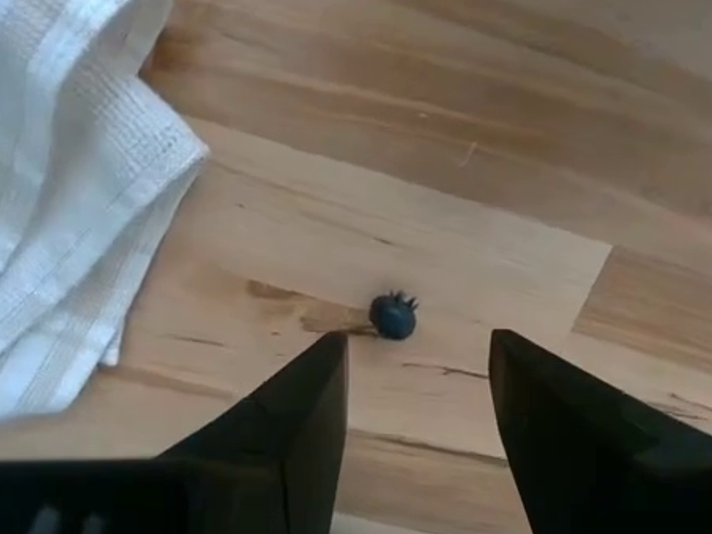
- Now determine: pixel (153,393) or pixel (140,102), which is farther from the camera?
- Probably pixel (153,393).
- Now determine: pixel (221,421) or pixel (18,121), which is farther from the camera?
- Probably pixel (18,121).
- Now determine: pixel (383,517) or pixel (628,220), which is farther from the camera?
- Probably pixel (383,517).
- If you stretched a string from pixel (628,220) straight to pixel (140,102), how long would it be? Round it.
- I get 14 cm.
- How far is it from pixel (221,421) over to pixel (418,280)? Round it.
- It comes to 10 cm.
